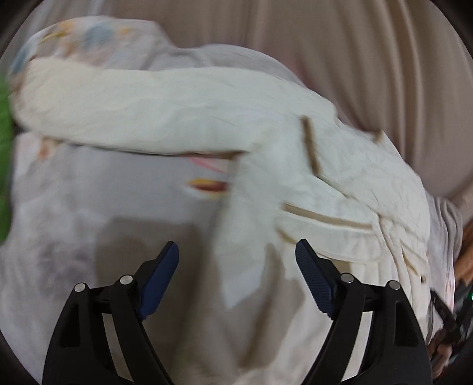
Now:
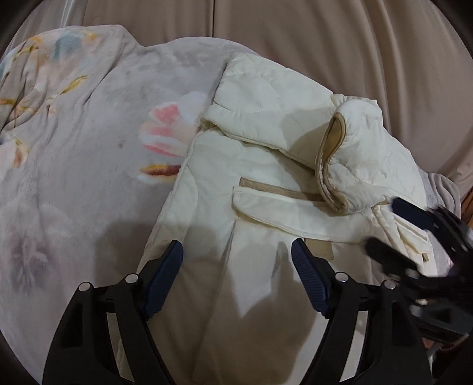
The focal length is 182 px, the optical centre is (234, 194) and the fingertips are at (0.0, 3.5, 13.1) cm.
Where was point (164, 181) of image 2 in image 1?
[211, 197]
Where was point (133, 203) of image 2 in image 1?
[182, 216]
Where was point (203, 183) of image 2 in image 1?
[250, 204]
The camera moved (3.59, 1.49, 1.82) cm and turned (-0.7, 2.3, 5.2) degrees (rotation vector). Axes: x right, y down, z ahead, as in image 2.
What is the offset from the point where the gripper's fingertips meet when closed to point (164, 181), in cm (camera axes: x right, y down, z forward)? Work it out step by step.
In image 1: (211, 197)
Lens distortion: too large to triangulate
Estimated depth ≈ 16.3 cm
Right of the camera ≈ -6.6 cm
Down from the camera ≈ -1.2 cm
From the fingertips = (right, down, depth) - fingertips = (-6.6, -1.2, 16.3) - (0.0, 3.5, 13.1) = (-6.6, -4.7, 3.2) cm
If I closed now, would that point be between the fingertips? no
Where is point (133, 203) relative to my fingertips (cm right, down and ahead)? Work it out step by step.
In image 1: (182, 216)
Lens distortion: too large to triangulate
Estimated depth ≈ 13.9 cm
Right of the camera ≈ -8.7 cm
Down from the camera ≈ 0.8 cm
From the fingertips = (right, down, depth) - fingertips = (-8.7, 0.8, 13.9) - (0.0, 3.5, 13.1) = (-8.7, -2.7, 0.8) cm
If I closed now, would that point be between the fingertips? no
